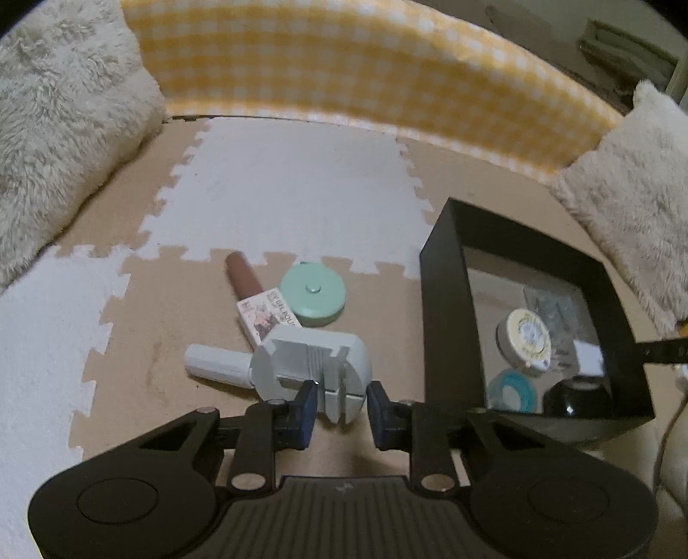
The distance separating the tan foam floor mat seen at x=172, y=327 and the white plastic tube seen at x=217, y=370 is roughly 60 millimetres.
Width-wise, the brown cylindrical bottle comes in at 20 millimetres.
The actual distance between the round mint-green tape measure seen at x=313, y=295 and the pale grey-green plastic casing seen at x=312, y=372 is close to 86 millimetres.
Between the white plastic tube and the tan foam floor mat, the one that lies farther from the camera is the tan foam floor mat.
